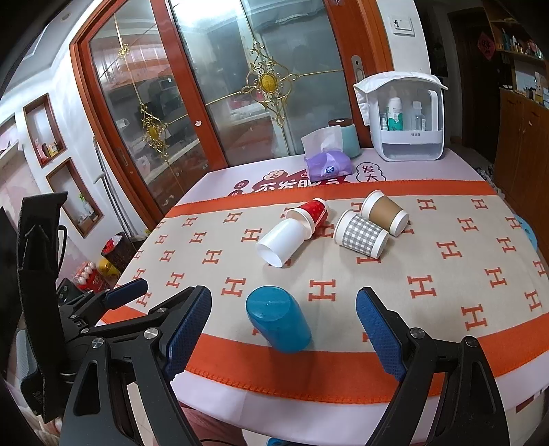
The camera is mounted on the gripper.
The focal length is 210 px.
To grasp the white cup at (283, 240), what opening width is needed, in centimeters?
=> 6.3 cm
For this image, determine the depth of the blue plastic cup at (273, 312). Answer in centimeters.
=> 23.4 cm
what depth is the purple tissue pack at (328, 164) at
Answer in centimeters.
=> 60.8 cm
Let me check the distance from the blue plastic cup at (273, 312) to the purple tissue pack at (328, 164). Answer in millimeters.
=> 505 mm
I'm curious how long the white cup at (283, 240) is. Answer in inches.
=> 4.2 in
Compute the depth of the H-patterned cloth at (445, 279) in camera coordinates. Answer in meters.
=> 0.288 m
